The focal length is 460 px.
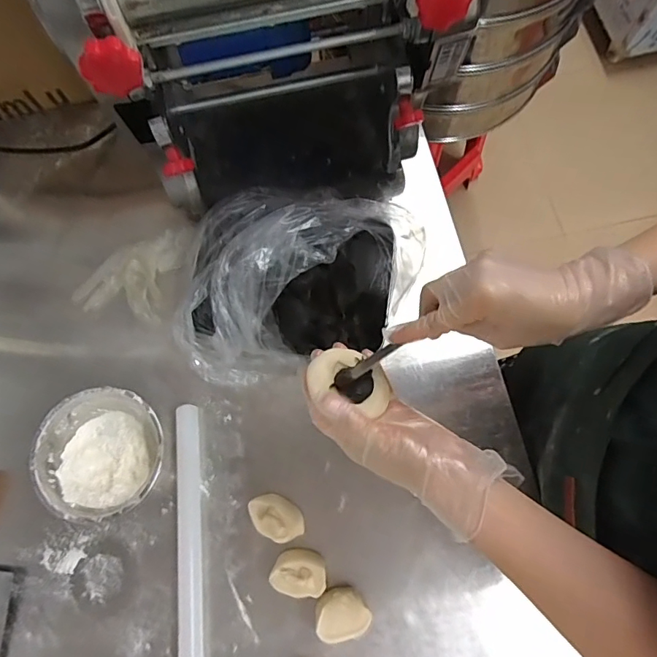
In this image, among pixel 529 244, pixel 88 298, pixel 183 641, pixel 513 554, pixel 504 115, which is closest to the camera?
pixel 513 554

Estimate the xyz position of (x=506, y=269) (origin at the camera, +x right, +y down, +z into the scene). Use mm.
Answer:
(135, -45, 352)

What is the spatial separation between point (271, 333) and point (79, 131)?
0.464m

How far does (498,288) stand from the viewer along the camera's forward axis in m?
0.342

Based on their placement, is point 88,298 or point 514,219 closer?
point 88,298

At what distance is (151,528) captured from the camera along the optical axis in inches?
21.94

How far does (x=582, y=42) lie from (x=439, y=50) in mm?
1470

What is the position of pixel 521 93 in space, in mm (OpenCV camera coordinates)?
(379, -460, 911)

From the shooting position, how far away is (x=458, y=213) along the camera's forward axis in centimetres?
142.9

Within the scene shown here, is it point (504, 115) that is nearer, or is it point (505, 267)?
point (505, 267)

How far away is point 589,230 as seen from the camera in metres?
1.451

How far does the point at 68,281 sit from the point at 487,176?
1229 mm

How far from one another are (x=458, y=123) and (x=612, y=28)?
1.066m

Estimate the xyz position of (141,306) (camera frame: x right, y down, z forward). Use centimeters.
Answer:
(-24.8, -3.0, 61.6)

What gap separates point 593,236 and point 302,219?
49.61 inches

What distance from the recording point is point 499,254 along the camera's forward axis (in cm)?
143.3

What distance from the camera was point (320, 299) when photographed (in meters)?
0.537

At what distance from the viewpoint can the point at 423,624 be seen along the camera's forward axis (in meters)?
0.521

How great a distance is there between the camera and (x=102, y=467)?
22.57 inches

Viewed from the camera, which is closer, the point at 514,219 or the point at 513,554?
the point at 513,554

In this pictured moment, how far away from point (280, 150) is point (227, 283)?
0.267 metres

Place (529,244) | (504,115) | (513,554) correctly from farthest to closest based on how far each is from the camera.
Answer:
1. (529,244)
2. (504,115)
3. (513,554)

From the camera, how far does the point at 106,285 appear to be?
624mm
